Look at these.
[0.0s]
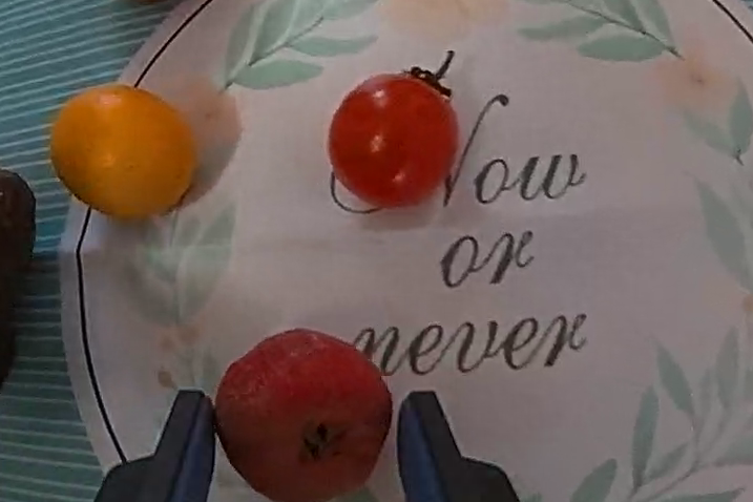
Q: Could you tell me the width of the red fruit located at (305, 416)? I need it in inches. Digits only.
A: 1.3
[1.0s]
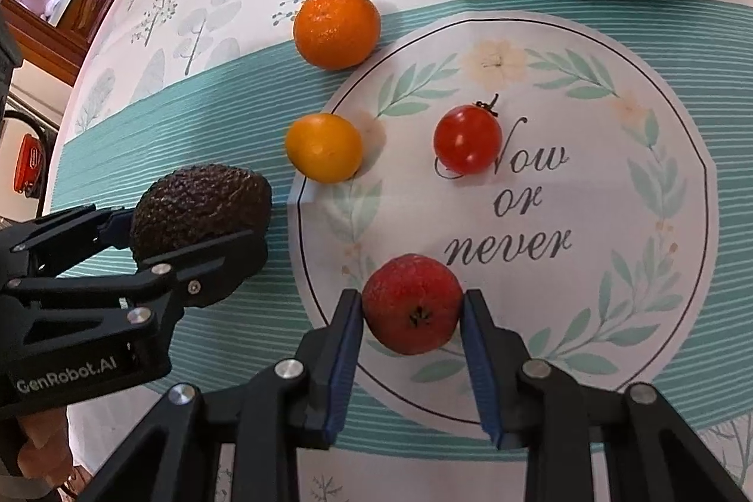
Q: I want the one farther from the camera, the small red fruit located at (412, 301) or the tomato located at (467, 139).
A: tomato
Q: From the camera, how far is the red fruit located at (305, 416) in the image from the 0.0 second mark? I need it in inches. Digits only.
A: 4.3
